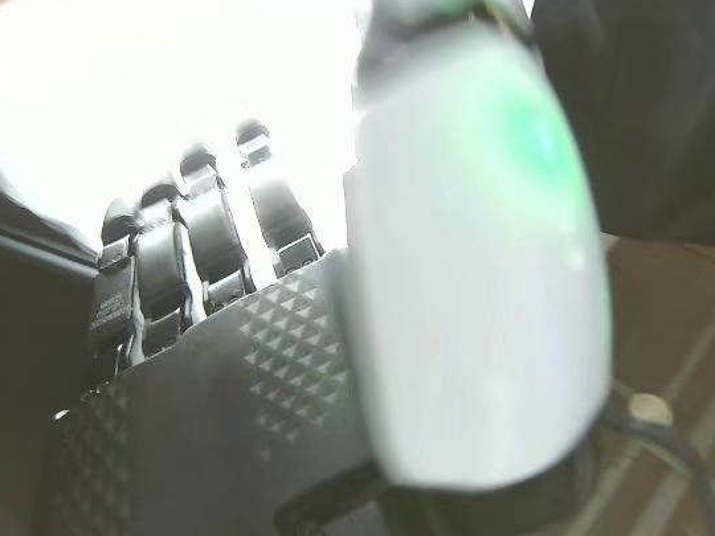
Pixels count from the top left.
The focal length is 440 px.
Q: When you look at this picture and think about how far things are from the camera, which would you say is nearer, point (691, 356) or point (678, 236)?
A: Point (678, 236).
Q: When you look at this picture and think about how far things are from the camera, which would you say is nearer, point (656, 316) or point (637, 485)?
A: Point (637, 485).
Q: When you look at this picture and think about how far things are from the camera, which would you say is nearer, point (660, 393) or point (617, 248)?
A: Point (660, 393).
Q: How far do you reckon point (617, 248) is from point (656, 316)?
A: 1.5 ft.
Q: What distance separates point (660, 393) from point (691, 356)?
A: 0.9 ft.
